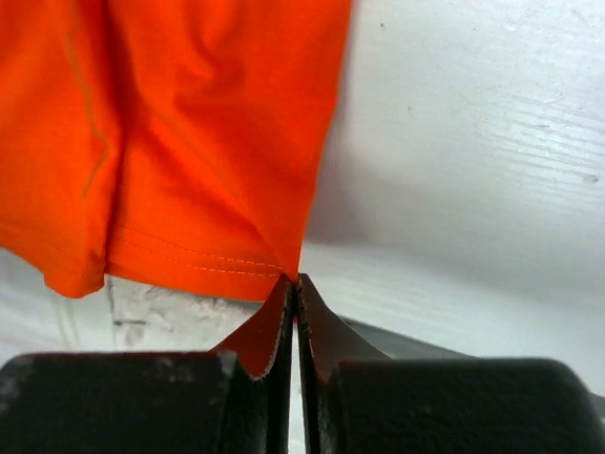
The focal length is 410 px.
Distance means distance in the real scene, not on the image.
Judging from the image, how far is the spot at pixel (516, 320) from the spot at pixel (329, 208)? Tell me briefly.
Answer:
They're about 9.7 cm apart.
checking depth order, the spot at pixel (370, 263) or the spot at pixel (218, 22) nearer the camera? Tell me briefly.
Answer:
The spot at pixel (218, 22) is nearer the lens.
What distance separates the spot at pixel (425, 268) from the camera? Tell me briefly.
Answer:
About 18.4 cm.
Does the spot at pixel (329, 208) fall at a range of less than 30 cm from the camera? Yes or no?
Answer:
Yes
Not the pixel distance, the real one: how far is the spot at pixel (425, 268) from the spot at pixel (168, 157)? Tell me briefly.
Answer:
I get 12.2 cm.
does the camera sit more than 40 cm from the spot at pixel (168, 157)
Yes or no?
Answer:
No
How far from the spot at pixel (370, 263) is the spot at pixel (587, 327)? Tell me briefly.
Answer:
About 9.6 cm, straight-line.
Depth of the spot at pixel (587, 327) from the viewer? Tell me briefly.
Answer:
Depth: 17.6 cm.
